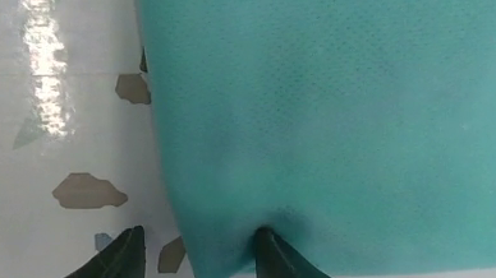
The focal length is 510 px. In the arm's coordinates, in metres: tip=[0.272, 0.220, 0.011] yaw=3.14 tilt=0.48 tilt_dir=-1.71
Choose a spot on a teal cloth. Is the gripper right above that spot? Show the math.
Teal cloth: at (373, 38)
Where the gripper would land: (198, 241)
Error right in the picture ≈ 0.043 m
Error up in the picture ≈ 0.059 m
Picture right, in the arm's axes = (cos(yaw), sin(yaw)) = (cos(3.14), sin(3.14)) = (-1.000, 0.002)
Picture up, in the arm's axes = (-sin(yaw), cos(yaw)) = (-0.002, -1.000)
Move = error right * picture right + error up * picture up = 0.043 * (-1.000, 0.002) + 0.059 * (-0.002, -1.000) = (-0.043, -0.059) m
Target = tip + move = (0.272, 0.220) + (-0.043, -0.059) = (0.229, 0.161) m
Length of the move = sqrt((-0.043)^2 + (-0.059)^2) = 0.073 m
Lined up (within 0.02 m)? 0.073 >= 0.02, so no
